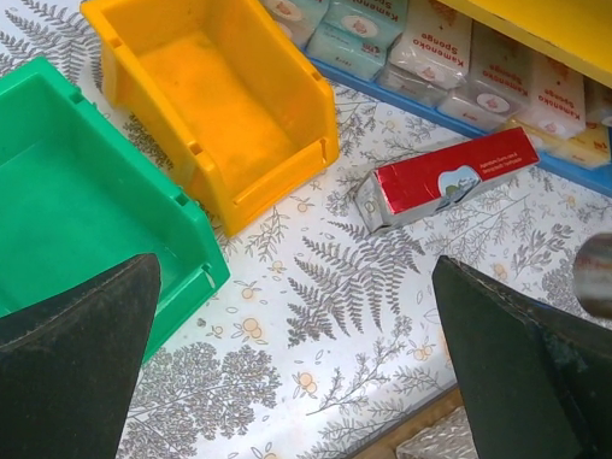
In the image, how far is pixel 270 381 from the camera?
35.6 cm

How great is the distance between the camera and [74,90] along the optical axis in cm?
28.0

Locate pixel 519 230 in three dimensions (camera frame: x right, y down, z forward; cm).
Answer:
(22.1, 0.1, 48.9)

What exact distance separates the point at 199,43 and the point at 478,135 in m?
0.29

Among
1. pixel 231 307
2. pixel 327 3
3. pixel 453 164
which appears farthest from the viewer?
pixel 453 164

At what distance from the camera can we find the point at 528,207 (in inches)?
19.79

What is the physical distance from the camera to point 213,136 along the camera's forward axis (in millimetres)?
390

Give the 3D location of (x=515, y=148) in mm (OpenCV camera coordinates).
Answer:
(201, -78, 451)

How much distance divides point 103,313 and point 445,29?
0.42m

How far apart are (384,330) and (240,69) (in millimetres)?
256

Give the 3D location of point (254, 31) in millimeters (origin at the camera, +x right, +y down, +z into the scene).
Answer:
(-40, -153, 360)

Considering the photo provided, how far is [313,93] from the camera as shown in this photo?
1.168ft

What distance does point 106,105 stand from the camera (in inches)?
14.44

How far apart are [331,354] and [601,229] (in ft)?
1.20

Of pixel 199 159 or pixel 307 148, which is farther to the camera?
pixel 307 148

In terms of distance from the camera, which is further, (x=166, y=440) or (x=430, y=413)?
(x=430, y=413)

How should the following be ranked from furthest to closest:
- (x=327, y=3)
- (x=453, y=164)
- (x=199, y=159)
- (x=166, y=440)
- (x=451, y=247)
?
(x=451, y=247)
(x=453, y=164)
(x=327, y=3)
(x=166, y=440)
(x=199, y=159)

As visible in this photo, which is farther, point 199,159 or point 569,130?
point 569,130

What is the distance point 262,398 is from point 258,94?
248 millimetres

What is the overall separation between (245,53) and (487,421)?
347 millimetres

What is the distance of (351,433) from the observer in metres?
0.37

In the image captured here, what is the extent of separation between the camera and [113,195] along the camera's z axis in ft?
1.12

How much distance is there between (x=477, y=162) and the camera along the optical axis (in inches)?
16.89
